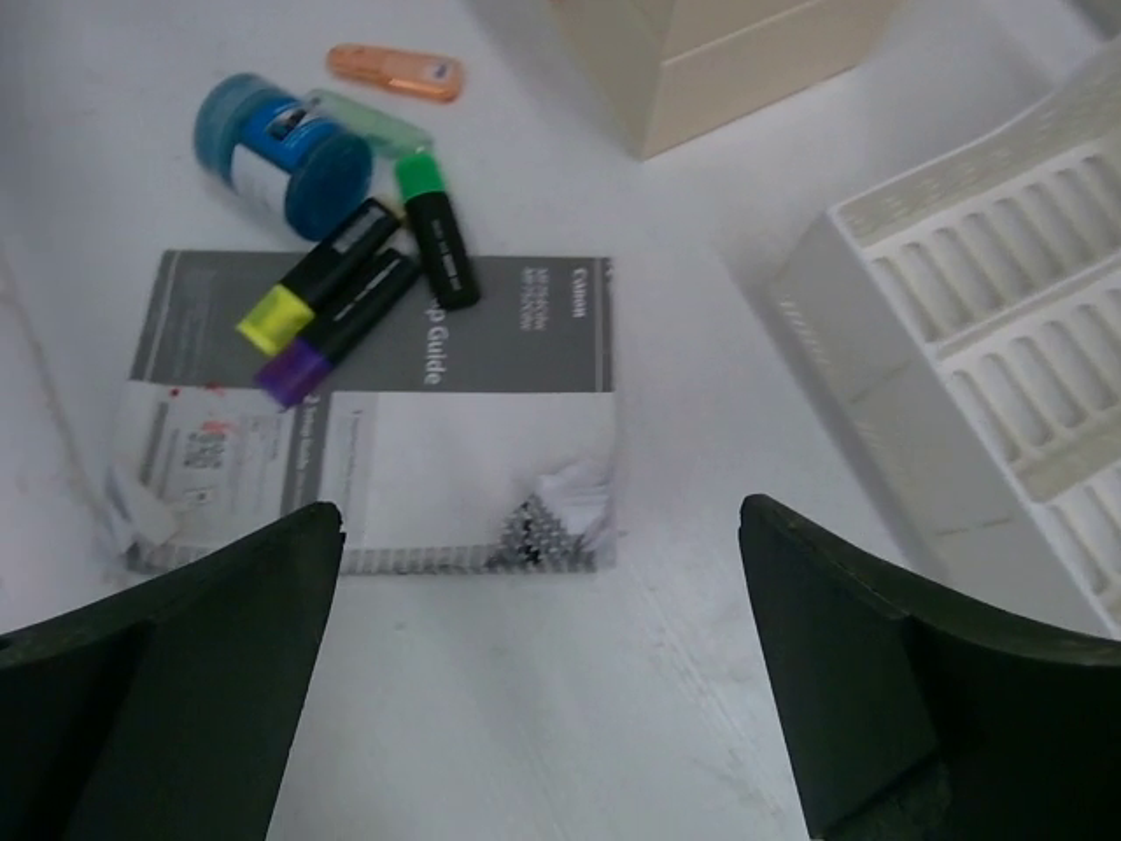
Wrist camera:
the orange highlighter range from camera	0.42 m.
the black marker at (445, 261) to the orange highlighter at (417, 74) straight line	0.14 m.
